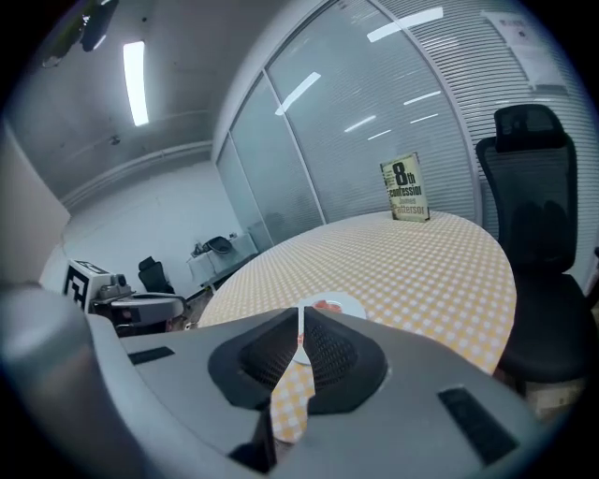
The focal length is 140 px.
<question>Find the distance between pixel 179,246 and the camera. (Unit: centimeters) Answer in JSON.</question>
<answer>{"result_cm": 216.2}</answer>
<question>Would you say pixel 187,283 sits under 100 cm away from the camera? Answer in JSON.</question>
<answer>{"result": false}</answer>
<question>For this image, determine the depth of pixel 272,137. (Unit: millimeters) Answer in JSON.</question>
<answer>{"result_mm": 1213}</answer>
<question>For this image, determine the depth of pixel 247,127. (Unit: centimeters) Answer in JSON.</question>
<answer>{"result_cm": 138.6}</answer>
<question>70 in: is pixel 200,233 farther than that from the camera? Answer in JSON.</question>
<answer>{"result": true}</answer>
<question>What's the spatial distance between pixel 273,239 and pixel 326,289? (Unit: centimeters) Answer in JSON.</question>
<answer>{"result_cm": 176.1}</answer>
